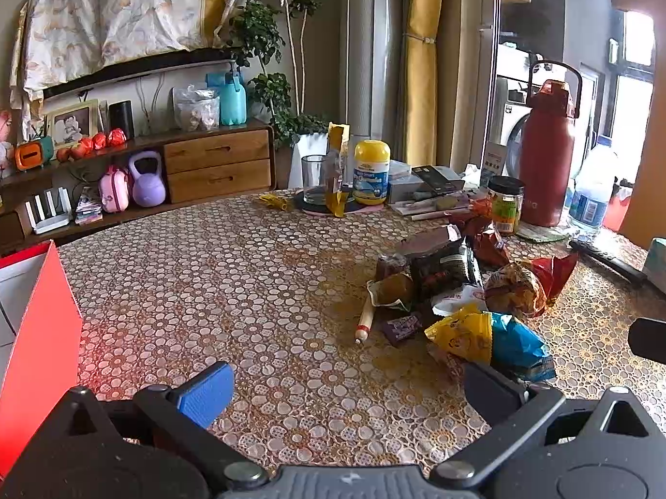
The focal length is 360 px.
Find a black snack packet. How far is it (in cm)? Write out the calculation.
Location: (451, 267)
Edges: (412, 278), (476, 259)
Apparent size = √((476 − 412)² + (278 − 259)²) = 67 px
Real size ≈ 6.9 cm
Depth = focal length × real size / apparent size = 360 × 6.9 / 67 = 37.1 cm
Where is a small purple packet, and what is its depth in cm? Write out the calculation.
Location: (397, 330)
Edges: (386, 336), (418, 317)
Apparent size = √((418 − 386)² + (336 − 317)²) = 37 px
Real size ≈ 3.7 cm
Depth = focal length × real size / apparent size = 360 × 3.7 / 37 = 36.0 cm
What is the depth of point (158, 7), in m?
1.14
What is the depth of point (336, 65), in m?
1.61
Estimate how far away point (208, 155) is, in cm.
145.8
